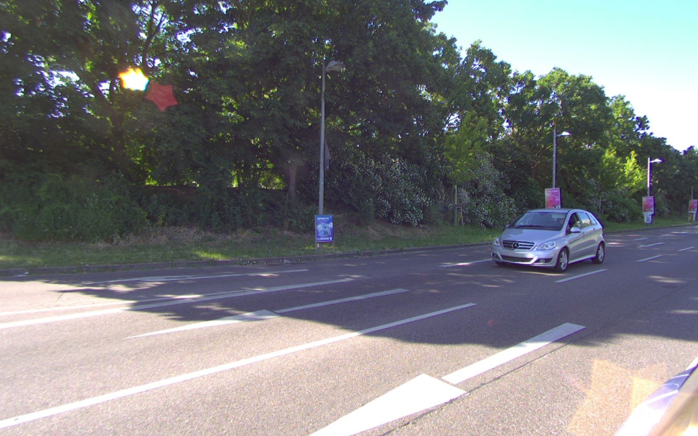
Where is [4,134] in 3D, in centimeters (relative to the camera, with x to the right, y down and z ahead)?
(-1180, -276, 1310)

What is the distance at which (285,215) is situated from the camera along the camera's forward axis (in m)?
15.8

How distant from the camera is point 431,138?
26.0 m

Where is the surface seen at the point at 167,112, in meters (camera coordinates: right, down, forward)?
(-5.38, -3.02, 11.56)

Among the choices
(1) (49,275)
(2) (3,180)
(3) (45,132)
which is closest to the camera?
(1) (49,275)

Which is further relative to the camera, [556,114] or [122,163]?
[556,114]

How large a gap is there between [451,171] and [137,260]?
19791 mm

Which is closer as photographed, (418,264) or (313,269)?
(313,269)

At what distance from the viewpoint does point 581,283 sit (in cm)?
857

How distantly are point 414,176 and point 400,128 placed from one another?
6569 millimetres

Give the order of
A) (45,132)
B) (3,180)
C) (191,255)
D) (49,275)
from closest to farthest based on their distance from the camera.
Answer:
(49,275) → (191,255) → (3,180) → (45,132)

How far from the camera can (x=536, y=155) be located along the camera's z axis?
3177 centimetres

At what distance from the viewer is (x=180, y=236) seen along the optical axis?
12931 millimetres

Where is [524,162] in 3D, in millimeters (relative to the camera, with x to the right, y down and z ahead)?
(14137, -4315, 33133)

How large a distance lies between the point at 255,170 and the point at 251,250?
7.35m

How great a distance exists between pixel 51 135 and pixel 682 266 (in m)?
20.5

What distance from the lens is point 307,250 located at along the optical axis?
41.7 ft

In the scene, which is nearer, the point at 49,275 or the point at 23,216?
the point at 49,275

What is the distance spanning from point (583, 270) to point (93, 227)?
1348cm

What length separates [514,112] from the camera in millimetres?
28436

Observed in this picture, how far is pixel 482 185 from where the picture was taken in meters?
26.6

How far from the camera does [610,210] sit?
41.5 metres

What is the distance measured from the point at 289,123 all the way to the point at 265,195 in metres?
3.67
